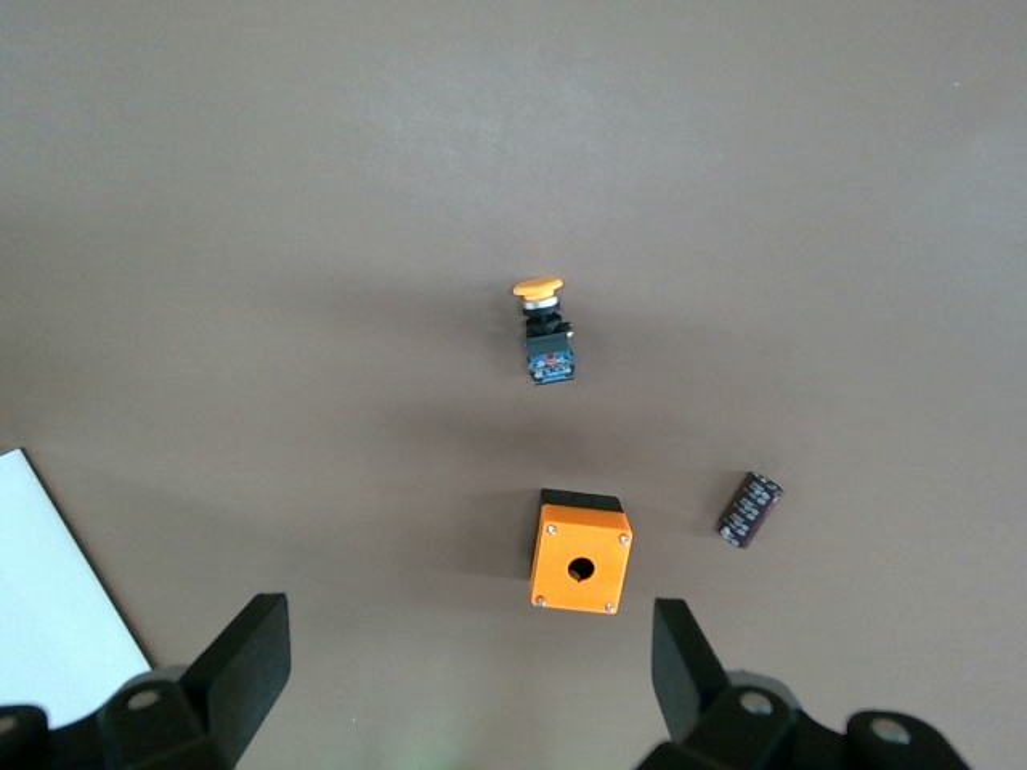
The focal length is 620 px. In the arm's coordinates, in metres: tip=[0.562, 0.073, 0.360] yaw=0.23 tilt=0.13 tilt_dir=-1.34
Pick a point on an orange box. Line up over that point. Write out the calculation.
Orange box: at (583, 546)
Going straight down, the gripper lands at: (499, 354)
Error right in the picture ≈ 0.065 m
Error up in the picture ≈ -0.148 m
Picture right, in the arm's axes = (cos(yaw), sin(yaw)) = (cos(0.23), sin(0.23)) = (0.974, 0.228)
Picture up, in the arm's axes = (-sin(yaw), cos(yaw)) = (-0.228, 0.974)
Move = error right · picture right + error up · picture up = 0.065 · (0.974, 0.228) + (-0.148) · (-0.228, 0.974) = (0.097, -0.129) m
New position = tip + move = (0.562, 0.073) + (0.097, -0.129) = (0.659, -0.056) m
Distance to move = √(0.097² + (-0.129)²) = 0.161 m
Lined up already (within 0.02 m)? 0.161 ≥ 0.02, so no
